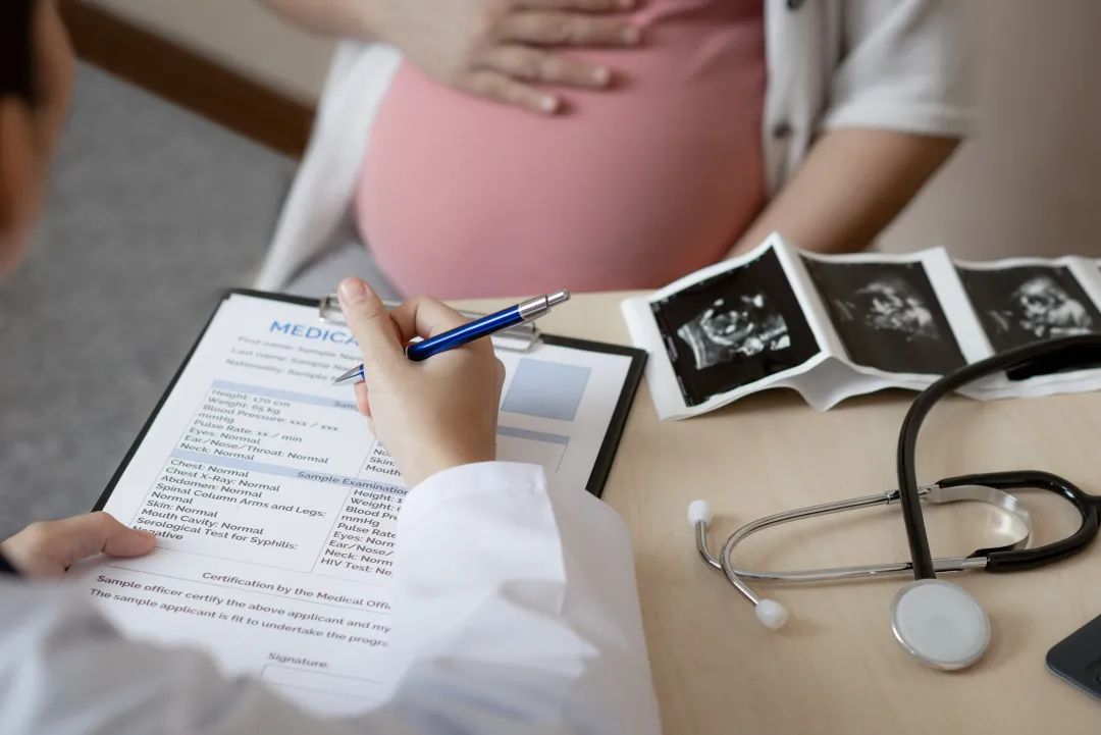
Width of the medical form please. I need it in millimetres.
188 mm.
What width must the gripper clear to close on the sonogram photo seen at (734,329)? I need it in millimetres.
69 mm.
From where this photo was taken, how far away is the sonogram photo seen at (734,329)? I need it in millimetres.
772 mm.
